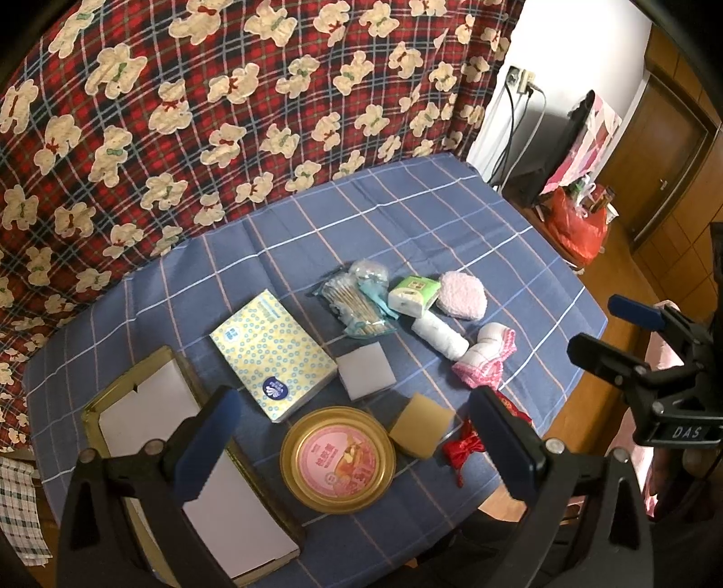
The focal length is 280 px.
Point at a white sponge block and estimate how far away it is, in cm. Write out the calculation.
Position in the image: (365, 371)
Endpoints: (341, 381), (388, 361)
Size in pixels = √((388 − 341)² + (381 − 361)²) = 51 px
Real size ≈ 6.1 cm
Distance from the camera = focal length × real size ÷ size in pixels = 280 × 6.1 ÷ 51 = 33.5 cm
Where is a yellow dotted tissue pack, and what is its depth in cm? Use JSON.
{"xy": [271, 353], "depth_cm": 28.9}
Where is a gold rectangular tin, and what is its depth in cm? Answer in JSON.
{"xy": [135, 371], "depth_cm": 26.8}
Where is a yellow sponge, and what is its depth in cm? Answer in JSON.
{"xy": [421, 425], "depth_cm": 27.9}
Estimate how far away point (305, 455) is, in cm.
24.4
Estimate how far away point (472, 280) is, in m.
0.387
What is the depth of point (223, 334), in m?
0.296
